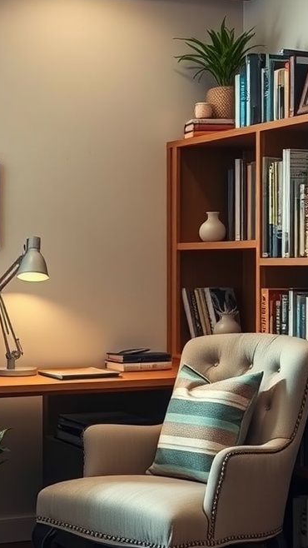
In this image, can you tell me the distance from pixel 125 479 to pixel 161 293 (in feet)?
4.29

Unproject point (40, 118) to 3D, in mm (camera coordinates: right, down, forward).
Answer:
(-484, -661, 4532)

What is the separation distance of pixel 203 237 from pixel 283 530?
4.22 feet

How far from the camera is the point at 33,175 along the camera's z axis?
4.52 metres

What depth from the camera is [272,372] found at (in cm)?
379

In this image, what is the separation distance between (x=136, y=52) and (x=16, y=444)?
179 cm

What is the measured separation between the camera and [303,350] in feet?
12.1

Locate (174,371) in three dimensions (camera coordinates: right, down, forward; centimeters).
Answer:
(8, 40, 436)

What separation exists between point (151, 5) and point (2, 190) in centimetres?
109

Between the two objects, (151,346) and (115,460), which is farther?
(151,346)

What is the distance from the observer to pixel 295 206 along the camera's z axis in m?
3.98

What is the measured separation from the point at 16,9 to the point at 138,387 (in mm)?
1686

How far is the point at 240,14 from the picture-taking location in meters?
4.92

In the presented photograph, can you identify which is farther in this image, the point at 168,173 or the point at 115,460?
the point at 168,173

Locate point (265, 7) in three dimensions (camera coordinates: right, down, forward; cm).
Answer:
(50, -119, 477)

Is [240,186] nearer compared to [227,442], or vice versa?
[227,442]

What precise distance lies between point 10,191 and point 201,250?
89 centimetres

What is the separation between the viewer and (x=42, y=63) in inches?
179

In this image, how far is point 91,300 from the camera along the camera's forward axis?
182 inches

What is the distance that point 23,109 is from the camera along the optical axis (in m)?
4.50

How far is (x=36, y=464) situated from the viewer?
15.0 feet
